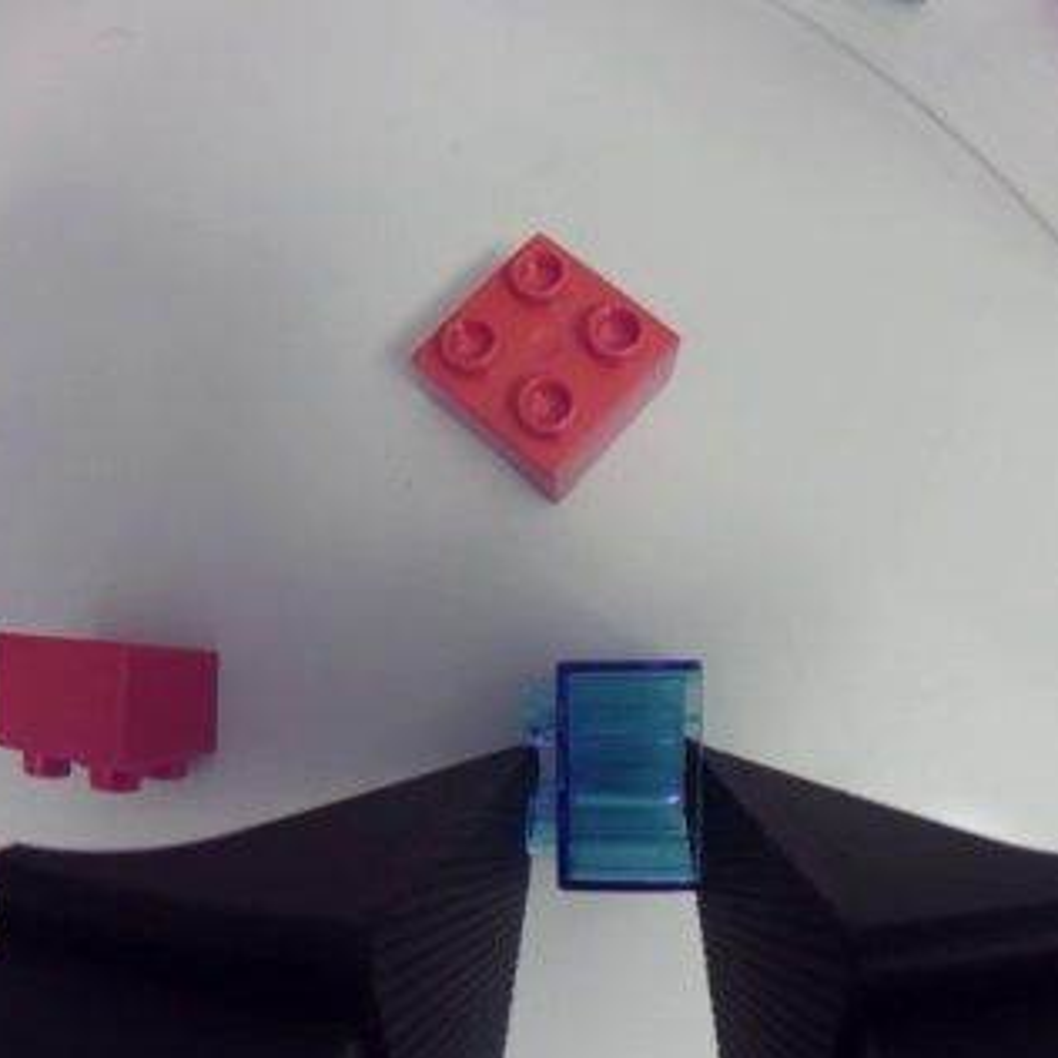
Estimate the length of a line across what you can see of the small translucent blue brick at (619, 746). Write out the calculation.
Real size ≈ 3.2 cm
Opposite edges: (619, 664), (619, 888)
Size in pixels = 888 - 664 = 224 px
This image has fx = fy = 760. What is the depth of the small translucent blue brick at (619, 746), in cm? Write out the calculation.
Depth = focal length · real size / size in pixels = 760 · 3.2 / 224 = 10.9 cm
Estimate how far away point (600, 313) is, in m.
0.114
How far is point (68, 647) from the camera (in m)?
0.095
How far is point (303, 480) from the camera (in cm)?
13.1
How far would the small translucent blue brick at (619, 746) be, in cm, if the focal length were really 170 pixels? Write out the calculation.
Depth = focal length · real size / size in pixels = 170 · 3.2 / 224 = 2.4 cm
